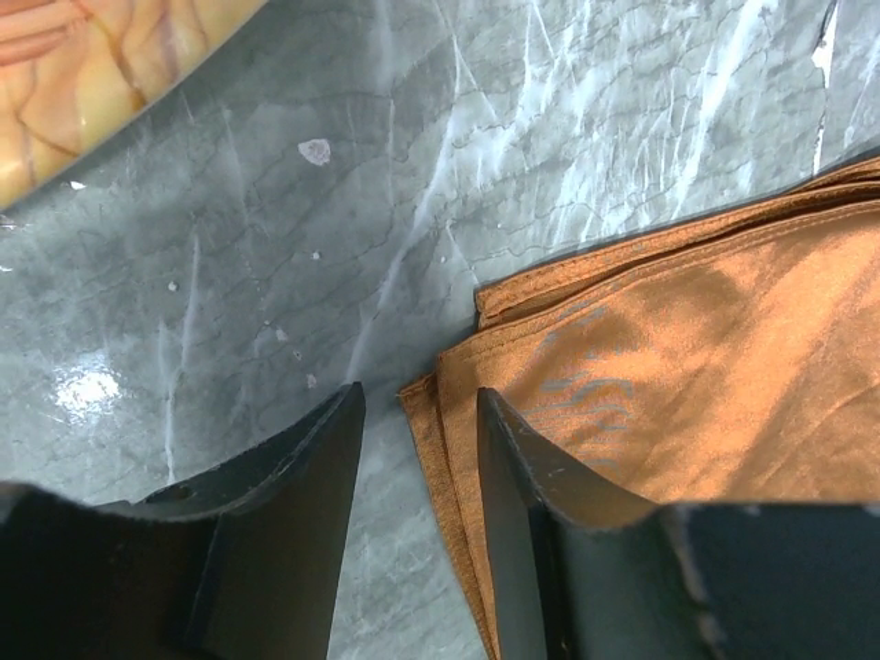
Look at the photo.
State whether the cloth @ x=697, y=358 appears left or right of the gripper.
Right.
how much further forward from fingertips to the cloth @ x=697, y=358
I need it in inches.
1.7 inches.
